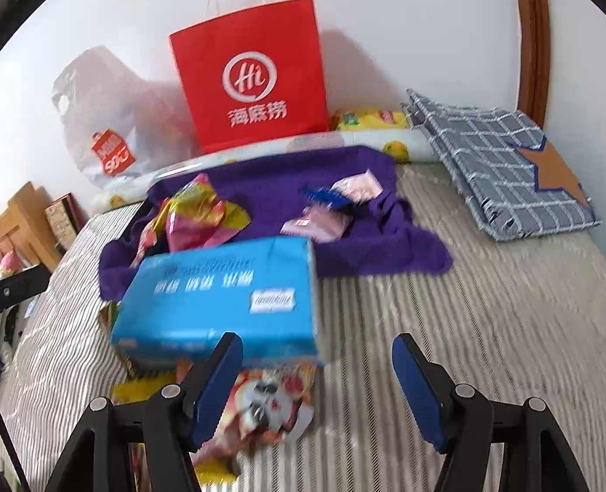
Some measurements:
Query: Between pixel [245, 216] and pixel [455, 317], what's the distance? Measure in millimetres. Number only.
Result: 246
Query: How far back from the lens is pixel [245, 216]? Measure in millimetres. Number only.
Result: 312
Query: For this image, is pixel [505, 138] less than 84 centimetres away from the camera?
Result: yes
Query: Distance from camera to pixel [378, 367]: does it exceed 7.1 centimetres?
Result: yes
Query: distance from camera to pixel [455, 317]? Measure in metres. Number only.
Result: 0.190
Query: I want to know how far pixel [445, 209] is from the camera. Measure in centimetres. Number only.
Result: 29.7
